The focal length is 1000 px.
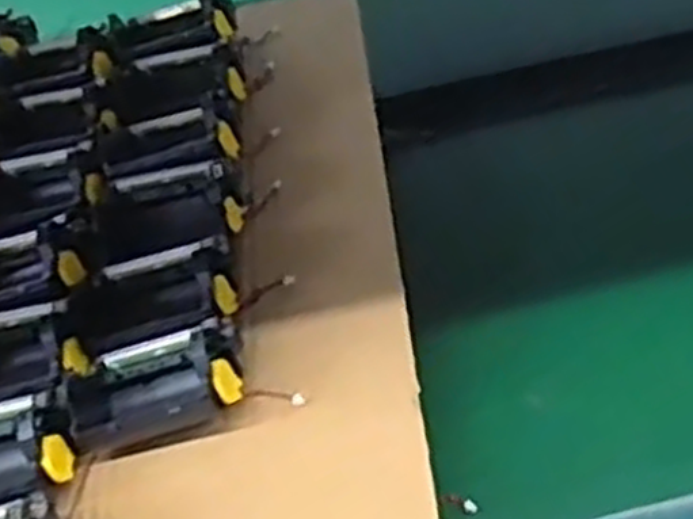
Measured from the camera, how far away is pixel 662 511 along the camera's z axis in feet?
1.451

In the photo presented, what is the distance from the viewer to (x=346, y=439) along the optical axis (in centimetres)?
45.4

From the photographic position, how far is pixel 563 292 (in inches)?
22.55

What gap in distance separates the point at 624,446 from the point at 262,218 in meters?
0.225

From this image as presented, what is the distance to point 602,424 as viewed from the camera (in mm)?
508

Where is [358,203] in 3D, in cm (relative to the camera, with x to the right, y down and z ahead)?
(0.9, -3.1, 55.1)

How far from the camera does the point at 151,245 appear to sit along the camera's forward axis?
0.537m

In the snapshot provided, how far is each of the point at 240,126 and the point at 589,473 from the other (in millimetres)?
281

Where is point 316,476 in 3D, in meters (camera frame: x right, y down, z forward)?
(-0.011, 0.093, 0.448)

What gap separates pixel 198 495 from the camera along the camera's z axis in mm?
454

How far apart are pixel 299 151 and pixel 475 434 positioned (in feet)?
0.626

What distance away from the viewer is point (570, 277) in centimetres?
57.9

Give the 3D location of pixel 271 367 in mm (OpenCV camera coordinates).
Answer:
(-33, 50, 486)

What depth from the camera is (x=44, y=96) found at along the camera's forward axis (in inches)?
24.71

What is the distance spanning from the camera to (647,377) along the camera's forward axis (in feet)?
1.711

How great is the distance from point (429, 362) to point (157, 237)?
158 mm
